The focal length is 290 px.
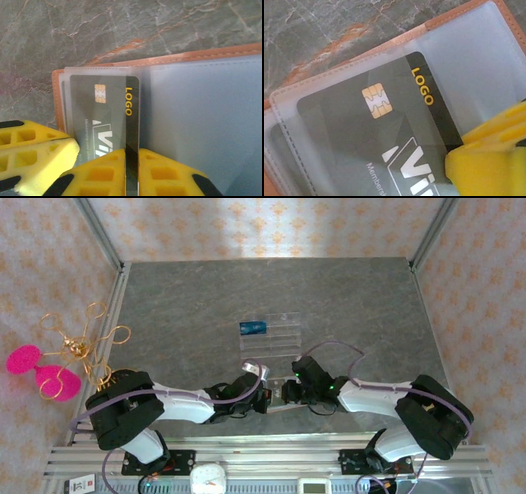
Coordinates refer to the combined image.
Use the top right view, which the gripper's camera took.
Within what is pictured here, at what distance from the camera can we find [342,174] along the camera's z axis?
0.091 m

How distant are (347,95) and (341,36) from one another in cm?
3.2

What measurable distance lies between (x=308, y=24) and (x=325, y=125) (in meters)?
0.044

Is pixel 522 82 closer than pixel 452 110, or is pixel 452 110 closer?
pixel 452 110

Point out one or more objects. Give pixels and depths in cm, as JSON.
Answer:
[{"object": "dark credit card", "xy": [385, 135], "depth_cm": 10.1}]

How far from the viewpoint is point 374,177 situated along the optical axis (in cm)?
9.5

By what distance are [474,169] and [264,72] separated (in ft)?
0.258

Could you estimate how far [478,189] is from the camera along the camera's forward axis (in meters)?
0.095

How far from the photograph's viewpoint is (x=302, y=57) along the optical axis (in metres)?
0.107

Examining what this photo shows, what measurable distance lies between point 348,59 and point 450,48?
4.9cm

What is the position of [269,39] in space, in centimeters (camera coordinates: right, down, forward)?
(-4.5, -2.1, 10.3)

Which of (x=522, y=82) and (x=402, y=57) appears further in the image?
(x=522, y=82)

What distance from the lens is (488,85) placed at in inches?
5.58

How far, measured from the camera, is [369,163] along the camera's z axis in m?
0.095

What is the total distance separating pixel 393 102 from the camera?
10.5 centimetres

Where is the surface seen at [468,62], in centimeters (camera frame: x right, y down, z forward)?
(3.4, -1.6, 13.9)

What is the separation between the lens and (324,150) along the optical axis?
90 millimetres

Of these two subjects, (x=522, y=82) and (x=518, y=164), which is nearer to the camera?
(x=518, y=164)
